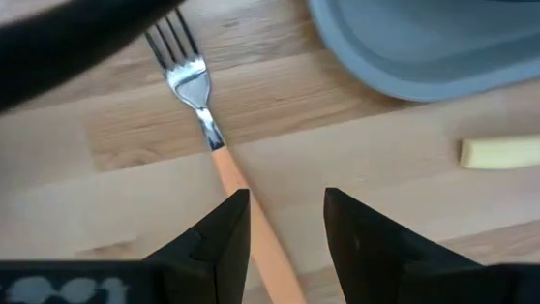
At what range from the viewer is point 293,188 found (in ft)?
0.64

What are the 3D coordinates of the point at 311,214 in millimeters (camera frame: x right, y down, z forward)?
(25, 39, 197)

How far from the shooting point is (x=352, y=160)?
0.636ft

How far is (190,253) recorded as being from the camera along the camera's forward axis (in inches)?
2.47

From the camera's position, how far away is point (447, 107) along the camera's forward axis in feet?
0.63

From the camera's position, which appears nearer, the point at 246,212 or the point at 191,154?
the point at 246,212

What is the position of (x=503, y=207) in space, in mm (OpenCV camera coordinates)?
(151, 36, 205)

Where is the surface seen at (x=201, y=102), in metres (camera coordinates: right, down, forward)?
(-0.040, -0.029, 0.181)

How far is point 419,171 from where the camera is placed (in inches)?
7.78

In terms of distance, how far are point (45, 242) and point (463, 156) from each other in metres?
0.26

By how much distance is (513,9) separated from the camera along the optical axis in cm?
18.5

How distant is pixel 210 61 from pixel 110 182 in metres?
0.09

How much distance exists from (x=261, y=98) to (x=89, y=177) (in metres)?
0.11

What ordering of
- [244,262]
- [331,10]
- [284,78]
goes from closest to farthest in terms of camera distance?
[244,262] → [331,10] → [284,78]

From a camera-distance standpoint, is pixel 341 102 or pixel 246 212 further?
pixel 341 102

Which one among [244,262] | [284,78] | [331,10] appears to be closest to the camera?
[244,262]

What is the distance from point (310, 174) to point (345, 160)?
23mm

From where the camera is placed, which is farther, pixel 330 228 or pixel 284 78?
pixel 284 78

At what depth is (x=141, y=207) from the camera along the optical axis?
0.617 ft

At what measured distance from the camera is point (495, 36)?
0.19 meters

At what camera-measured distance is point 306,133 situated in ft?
0.62

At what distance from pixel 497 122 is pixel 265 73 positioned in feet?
0.48

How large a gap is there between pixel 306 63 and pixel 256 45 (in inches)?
1.21
